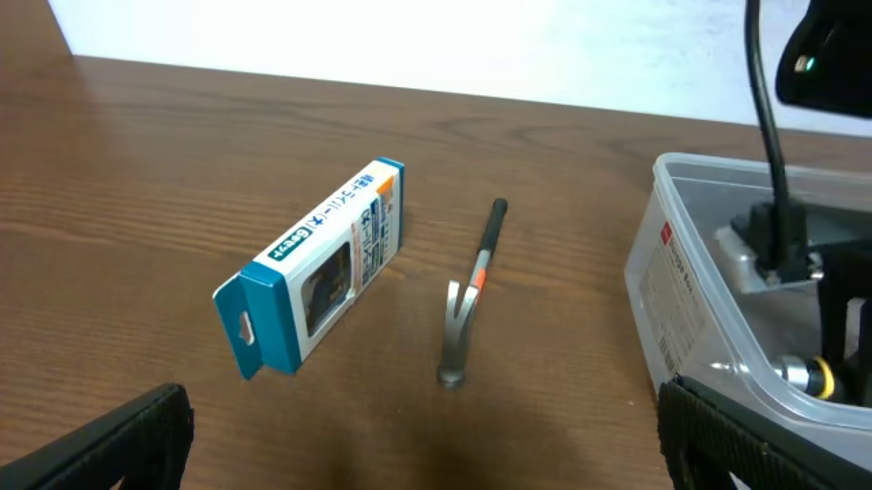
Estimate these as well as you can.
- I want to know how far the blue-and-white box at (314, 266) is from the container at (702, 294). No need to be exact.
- 19 cm
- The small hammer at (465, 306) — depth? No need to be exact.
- 24 cm
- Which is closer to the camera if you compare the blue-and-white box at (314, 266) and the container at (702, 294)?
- the container
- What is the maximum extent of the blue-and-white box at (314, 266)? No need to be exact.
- 14 cm
